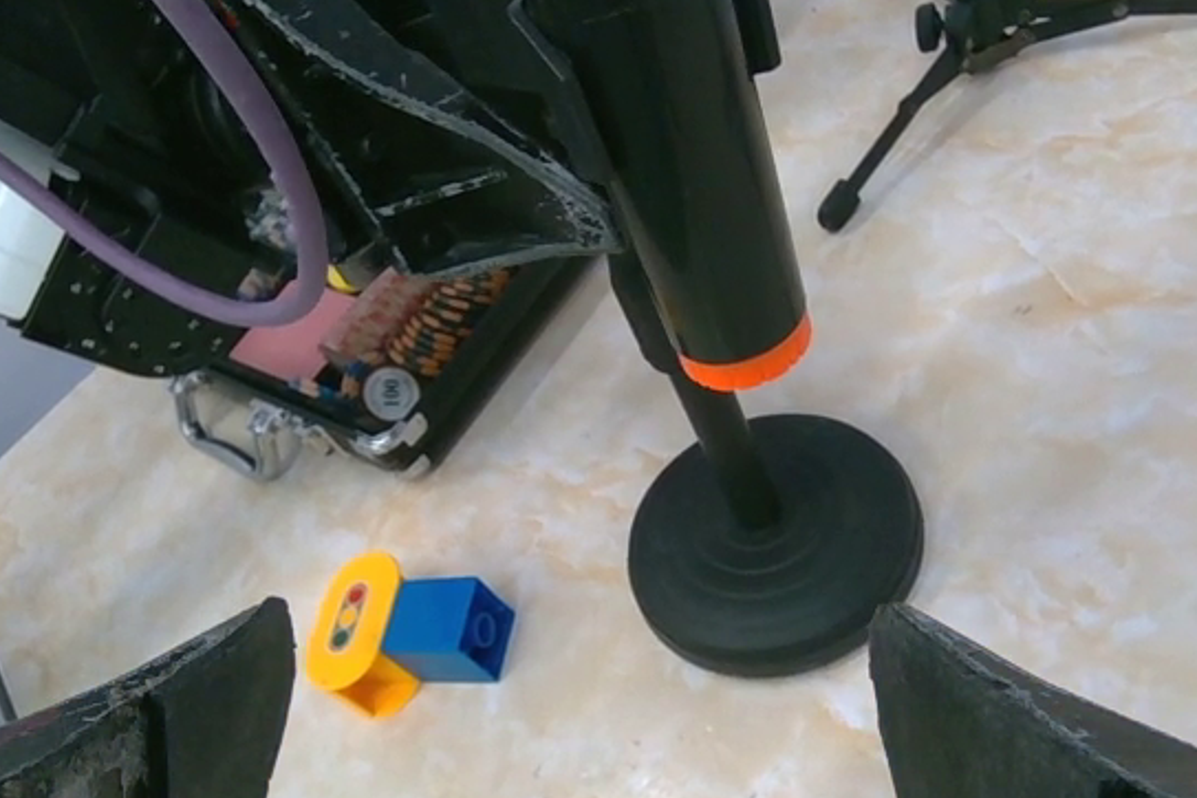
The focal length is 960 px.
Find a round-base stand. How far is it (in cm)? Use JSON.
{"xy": [759, 596], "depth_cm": 33.9}
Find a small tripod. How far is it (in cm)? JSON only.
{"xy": [999, 18], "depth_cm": 43.4}
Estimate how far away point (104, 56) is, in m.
0.283
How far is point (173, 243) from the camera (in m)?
0.313
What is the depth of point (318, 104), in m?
0.242
